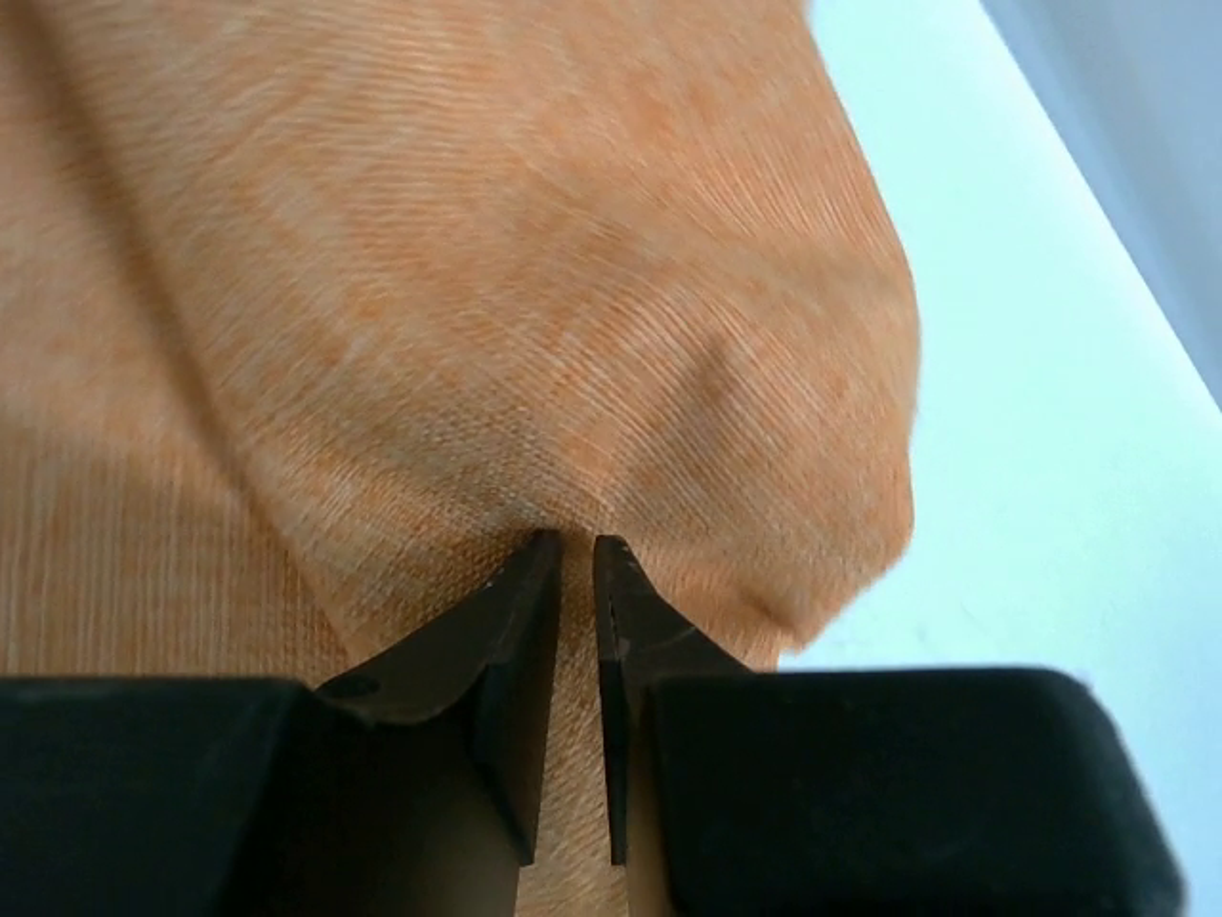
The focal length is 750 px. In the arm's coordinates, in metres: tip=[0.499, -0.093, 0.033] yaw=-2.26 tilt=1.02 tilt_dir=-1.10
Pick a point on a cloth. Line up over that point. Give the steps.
Cloth: pixel (384, 287)
Spot straight below the gripper: (586, 550)
Offset right in the image ~ -0.040 m
Offset up in the image ~ 0.047 m
Image right, in the arm's axes = (cos(yaw), sin(yaw)) = (cos(-2.26), sin(-2.26)) = (-0.636, -0.772)
Image up, in the arm's axes = (-sin(yaw), cos(yaw)) = (0.772, -0.636)
Move = offset right * image right + offset up * image up = -0.040 * (-0.636, -0.772) + 0.047 * (0.772, -0.636) = (0.062, 0.001) m
Target = tip + move = (0.499, -0.093) + (0.062, 0.001) = (0.561, -0.092) m
Distance to move = sqrt(0.062**2 + 0.001**2) = 0.062 m
Lined up to begin with (within 0.02 m)? 0.062 >= 0.02, so no
